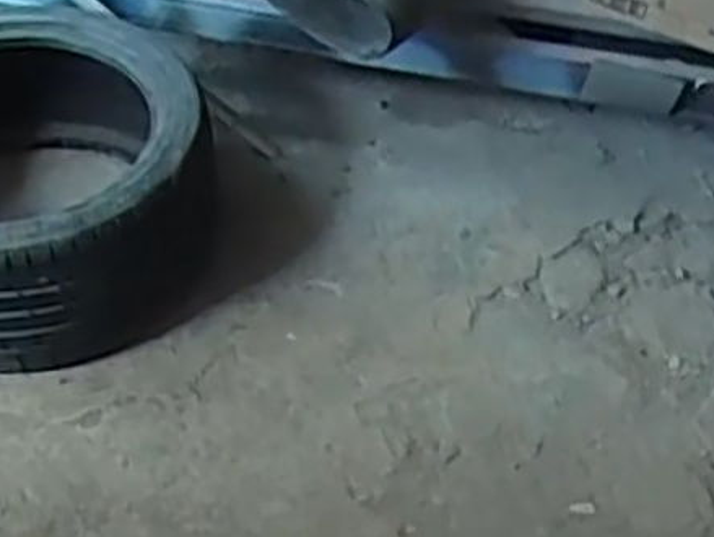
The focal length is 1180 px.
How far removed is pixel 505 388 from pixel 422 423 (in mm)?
148

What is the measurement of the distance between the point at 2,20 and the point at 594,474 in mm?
1165

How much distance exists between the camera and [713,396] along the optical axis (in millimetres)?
1741

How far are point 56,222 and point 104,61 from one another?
0.433 meters

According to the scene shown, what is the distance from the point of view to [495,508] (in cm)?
162.7

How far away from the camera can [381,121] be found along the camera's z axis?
7.120 ft

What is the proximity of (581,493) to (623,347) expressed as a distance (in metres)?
0.264

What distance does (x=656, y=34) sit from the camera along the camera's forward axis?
176.0 cm

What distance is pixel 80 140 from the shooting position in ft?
6.789

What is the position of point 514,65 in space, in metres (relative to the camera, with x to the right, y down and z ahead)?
(0.223, -0.288, 1.714)

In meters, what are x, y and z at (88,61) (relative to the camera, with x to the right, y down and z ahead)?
(-0.438, -0.338, 1.915)

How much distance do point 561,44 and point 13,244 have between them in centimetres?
84.6

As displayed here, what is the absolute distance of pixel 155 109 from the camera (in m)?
1.947

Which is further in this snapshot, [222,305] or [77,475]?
[222,305]

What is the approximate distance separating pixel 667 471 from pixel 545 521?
0.625ft

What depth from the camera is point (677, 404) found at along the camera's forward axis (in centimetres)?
174.4

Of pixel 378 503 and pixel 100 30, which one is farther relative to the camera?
pixel 100 30

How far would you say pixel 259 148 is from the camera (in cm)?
210.2

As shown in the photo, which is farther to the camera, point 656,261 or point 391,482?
point 656,261

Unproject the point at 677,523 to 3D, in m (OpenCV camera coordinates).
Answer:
(0.430, 0.343, 1.602)

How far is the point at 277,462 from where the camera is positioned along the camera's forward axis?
166.5cm
